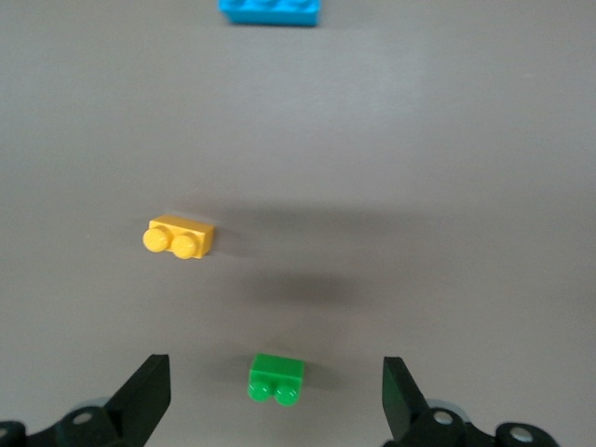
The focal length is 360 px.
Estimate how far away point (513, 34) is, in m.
0.367
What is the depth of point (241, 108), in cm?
39.8
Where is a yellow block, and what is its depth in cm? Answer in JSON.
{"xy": [187, 237], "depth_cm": 38.5}
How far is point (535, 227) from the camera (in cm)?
41.0
